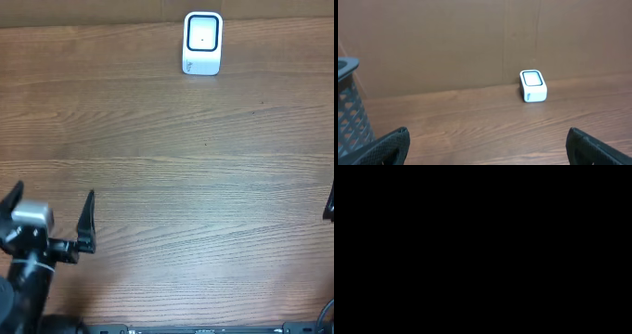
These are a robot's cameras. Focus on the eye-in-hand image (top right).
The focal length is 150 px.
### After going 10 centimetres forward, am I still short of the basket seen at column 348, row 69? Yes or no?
yes

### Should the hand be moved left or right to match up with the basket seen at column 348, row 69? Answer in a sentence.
I'd say left.

